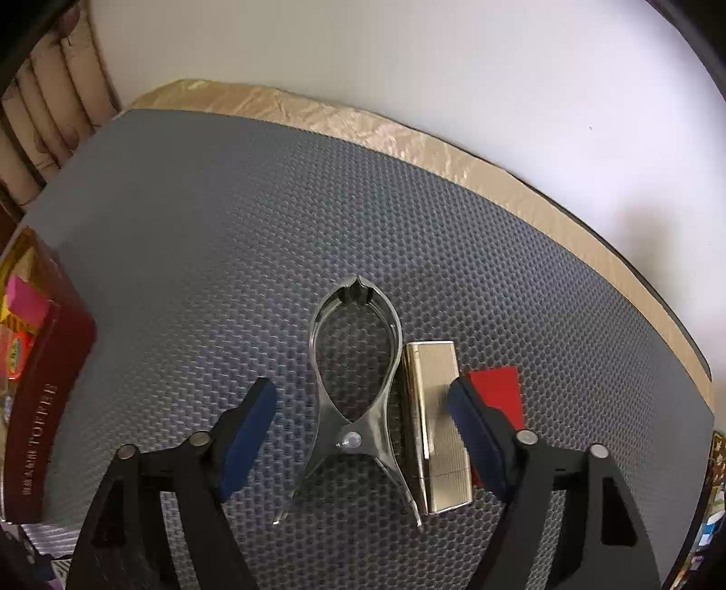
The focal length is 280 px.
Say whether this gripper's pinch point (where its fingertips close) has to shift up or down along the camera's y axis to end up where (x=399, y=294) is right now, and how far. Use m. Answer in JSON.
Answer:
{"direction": "up", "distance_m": 0.044}

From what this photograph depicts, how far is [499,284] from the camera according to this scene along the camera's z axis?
0.155 metres

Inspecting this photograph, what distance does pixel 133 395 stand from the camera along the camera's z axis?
0.114 meters

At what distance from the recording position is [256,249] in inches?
6.07

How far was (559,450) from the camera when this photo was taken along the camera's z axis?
0.061 m

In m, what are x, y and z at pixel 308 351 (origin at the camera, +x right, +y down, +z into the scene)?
(-0.025, 0.021, 0.129)

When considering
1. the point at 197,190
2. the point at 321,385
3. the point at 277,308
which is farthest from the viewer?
the point at 197,190

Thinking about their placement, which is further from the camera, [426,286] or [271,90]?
[271,90]

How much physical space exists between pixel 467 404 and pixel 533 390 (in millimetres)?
71

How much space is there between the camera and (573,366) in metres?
0.136

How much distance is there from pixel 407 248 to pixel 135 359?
17.7 cm

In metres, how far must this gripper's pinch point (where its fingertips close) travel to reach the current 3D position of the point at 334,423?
0.025

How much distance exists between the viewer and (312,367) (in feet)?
0.403

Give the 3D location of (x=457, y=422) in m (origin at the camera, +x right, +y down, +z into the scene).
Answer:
(0.037, 0.045, 0.098)

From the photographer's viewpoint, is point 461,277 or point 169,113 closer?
point 461,277

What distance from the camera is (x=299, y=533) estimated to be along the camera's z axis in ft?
0.320

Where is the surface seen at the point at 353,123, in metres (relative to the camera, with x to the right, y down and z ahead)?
(-0.008, -0.165, 0.210)

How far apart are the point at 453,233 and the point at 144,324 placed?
20.2 cm

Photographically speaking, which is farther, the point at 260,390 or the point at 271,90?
the point at 271,90

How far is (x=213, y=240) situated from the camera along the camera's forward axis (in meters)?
0.156

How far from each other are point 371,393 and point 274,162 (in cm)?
17.9

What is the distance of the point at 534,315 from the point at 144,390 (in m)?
0.236

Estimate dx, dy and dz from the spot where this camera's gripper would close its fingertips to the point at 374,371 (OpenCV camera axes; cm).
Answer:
(0.5, -0.6, 0.1)

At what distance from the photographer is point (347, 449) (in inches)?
4.22

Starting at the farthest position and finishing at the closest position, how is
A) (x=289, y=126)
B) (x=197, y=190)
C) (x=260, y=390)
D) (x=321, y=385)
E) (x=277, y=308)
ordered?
(x=289, y=126) → (x=197, y=190) → (x=277, y=308) → (x=321, y=385) → (x=260, y=390)

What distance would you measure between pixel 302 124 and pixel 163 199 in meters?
0.138

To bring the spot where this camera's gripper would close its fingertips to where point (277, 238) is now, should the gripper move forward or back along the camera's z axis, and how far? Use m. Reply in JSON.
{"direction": "forward", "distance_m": 0.029}
